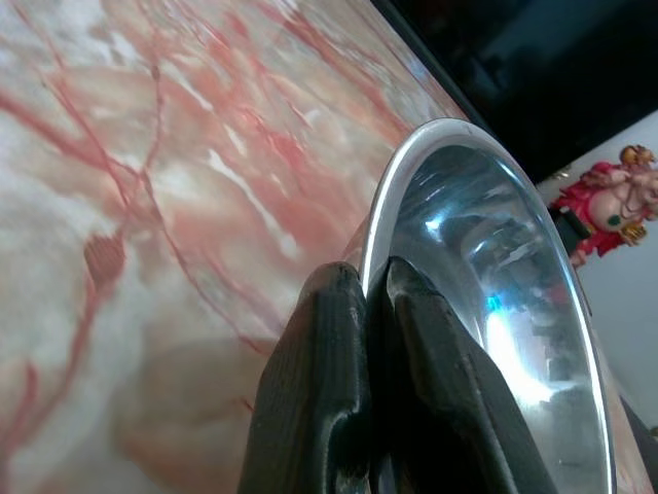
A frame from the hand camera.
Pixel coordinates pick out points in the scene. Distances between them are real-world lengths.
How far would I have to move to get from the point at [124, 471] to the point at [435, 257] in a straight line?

About 136 mm, straight-line.

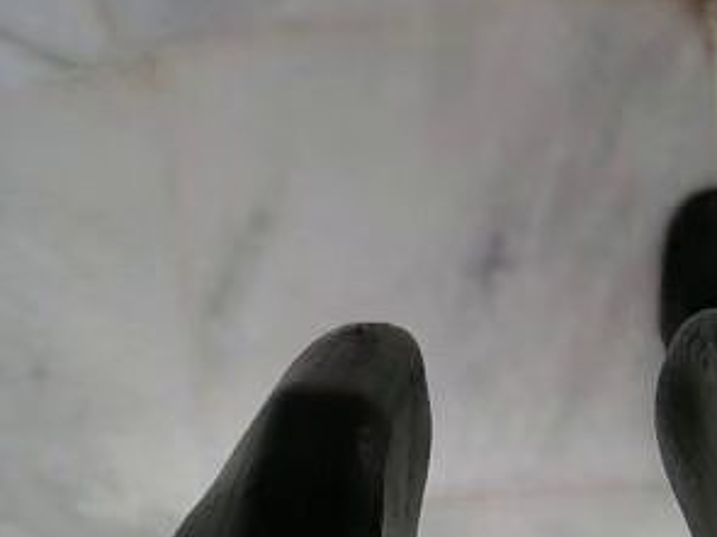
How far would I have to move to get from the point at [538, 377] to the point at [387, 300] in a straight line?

About 113 mm, straight-line.

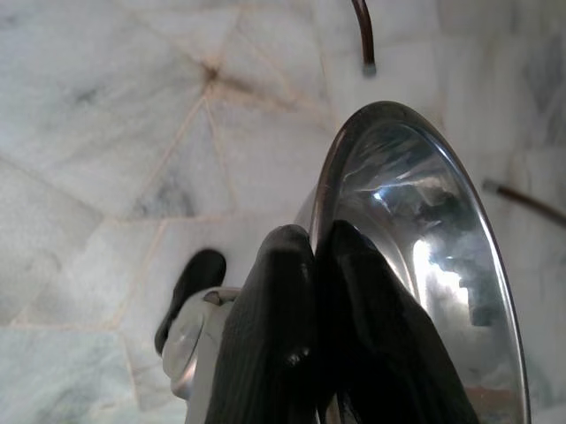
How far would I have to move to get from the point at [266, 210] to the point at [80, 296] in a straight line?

About 347 mm, straight-line.

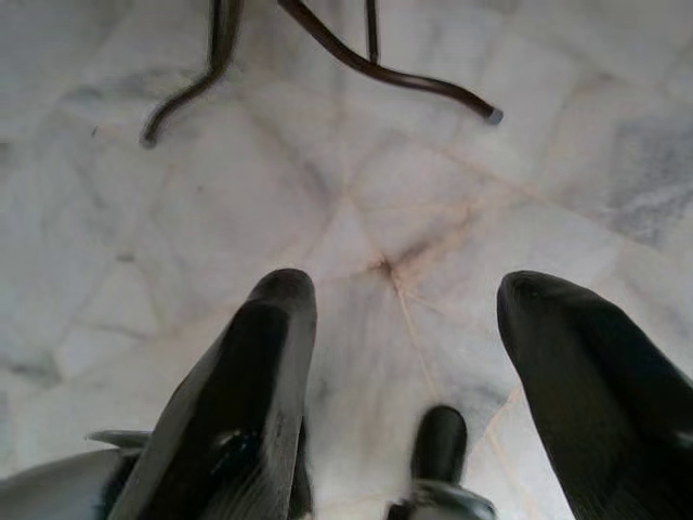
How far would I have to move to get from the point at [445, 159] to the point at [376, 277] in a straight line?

About 231 mm, straight-line.

